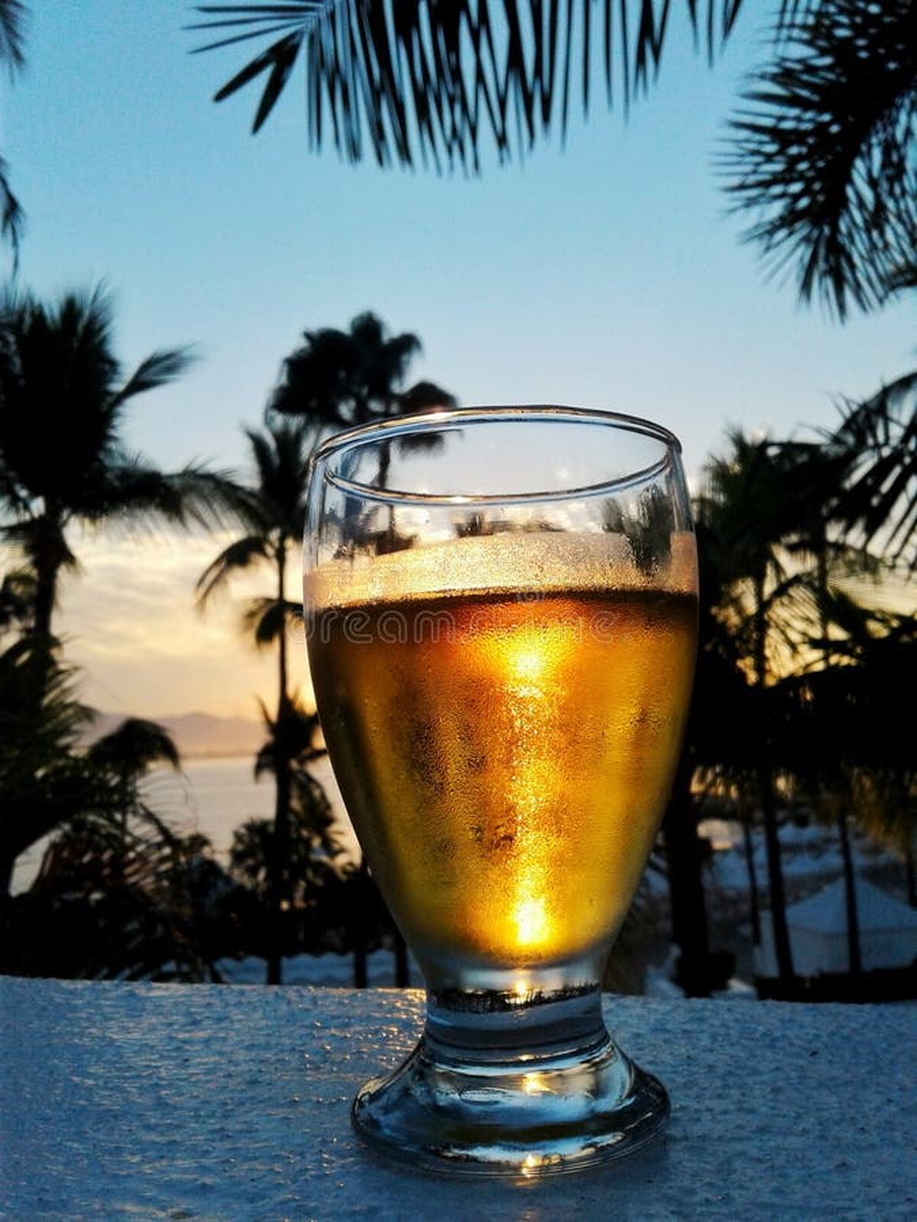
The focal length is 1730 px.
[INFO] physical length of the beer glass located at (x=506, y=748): 149 millimeters
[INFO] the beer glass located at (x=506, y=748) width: 68 millimeters
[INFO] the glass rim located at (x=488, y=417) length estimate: 77 millimeters
